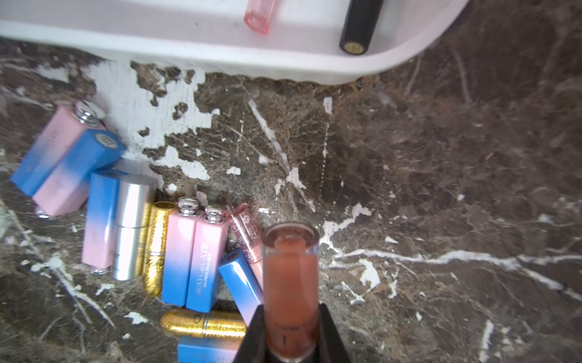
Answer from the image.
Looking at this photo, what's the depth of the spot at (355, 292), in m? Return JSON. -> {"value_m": 0.174}
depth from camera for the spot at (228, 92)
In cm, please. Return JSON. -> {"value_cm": 15.2}
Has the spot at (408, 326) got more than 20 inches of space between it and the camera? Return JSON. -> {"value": false}
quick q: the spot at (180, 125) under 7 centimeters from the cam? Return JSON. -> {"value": false}
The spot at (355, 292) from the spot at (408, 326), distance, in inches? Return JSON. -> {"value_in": 2.2}
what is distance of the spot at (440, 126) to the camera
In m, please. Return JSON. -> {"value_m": 0.150}
